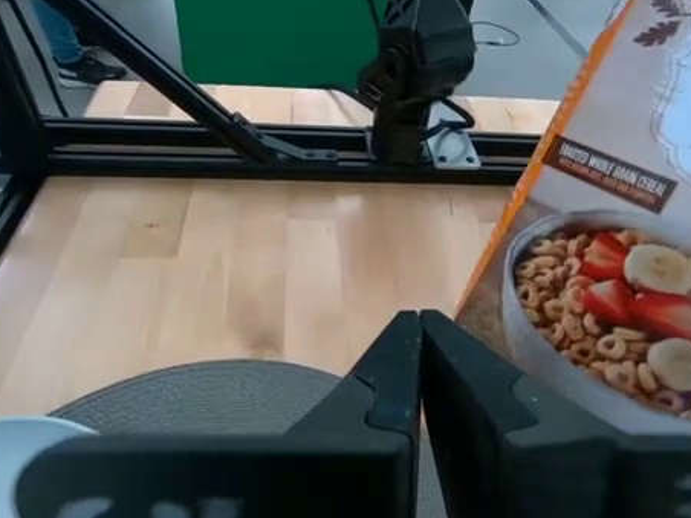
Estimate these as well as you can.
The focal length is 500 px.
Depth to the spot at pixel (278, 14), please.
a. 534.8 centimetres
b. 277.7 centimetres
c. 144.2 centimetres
c
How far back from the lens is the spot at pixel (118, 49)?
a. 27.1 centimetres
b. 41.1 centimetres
b
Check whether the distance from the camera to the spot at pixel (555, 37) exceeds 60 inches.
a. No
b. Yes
b
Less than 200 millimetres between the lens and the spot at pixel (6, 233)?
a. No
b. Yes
a
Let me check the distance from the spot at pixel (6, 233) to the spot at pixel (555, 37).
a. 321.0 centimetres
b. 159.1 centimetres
a
